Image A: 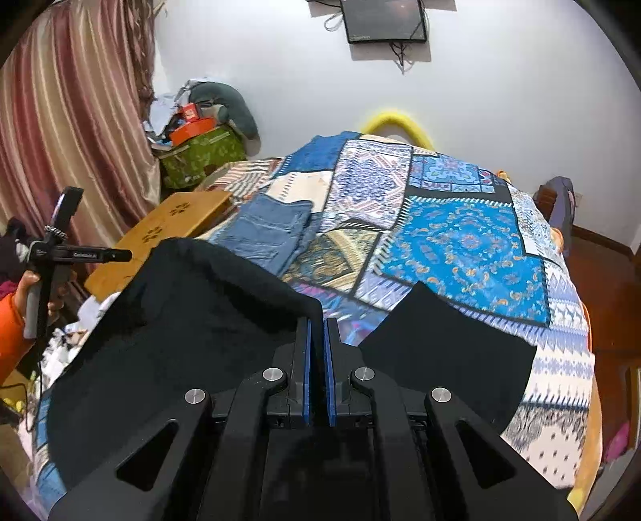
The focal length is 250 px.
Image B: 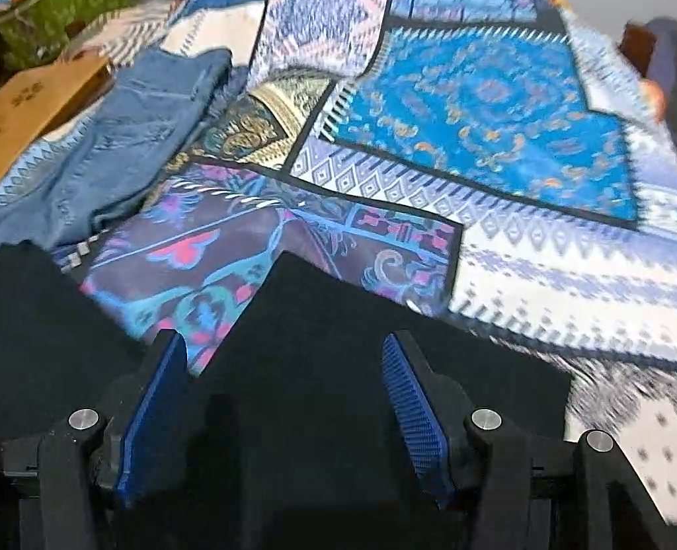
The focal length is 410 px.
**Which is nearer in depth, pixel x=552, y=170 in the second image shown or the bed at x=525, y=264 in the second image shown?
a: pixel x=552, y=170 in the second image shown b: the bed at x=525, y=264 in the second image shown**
b

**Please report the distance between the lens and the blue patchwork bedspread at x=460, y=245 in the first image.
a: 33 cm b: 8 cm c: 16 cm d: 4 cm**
a

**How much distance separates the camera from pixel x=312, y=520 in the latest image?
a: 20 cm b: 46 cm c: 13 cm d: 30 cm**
c

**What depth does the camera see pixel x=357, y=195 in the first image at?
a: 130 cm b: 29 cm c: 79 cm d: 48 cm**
d

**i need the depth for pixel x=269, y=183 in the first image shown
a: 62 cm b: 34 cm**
a

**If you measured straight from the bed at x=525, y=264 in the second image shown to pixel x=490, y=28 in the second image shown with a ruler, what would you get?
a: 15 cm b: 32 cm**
b

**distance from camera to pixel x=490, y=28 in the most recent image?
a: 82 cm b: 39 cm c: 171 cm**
b

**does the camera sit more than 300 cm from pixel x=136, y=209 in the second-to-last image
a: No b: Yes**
a

